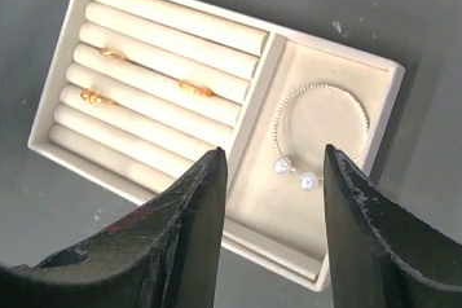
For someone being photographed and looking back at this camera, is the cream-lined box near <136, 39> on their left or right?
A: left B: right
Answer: B
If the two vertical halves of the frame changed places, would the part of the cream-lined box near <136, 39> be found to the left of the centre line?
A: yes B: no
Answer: B
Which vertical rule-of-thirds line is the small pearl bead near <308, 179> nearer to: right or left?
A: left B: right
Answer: B
